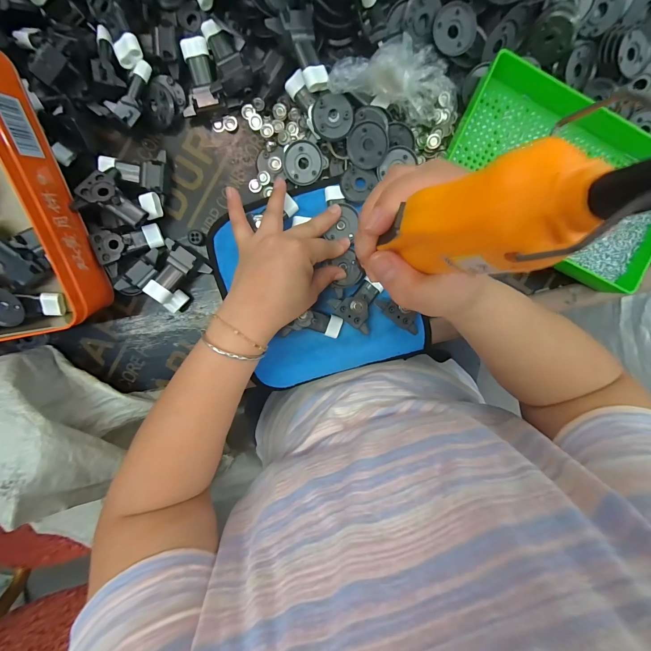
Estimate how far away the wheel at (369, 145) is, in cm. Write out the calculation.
Endpoints: (367, 121), (367, 170)
Physical size: about 5.1 cm
Size in pixels = 170 - 121 = 49 px
Focal length: about 300 px
Distance = focal length * physical size / size in pixels = 300 * 5.1 / 49 = 31.2 cm
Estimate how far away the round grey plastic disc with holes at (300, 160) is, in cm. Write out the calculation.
Endpoints: (302, 140), (302, 186)
Physical size: about 5.0 cm
Size in pixels = 186 - 140 = 46 px
Distance = focal length * physical size / size in pixels = 300 * 5.0 / 46 = 32.6 cm
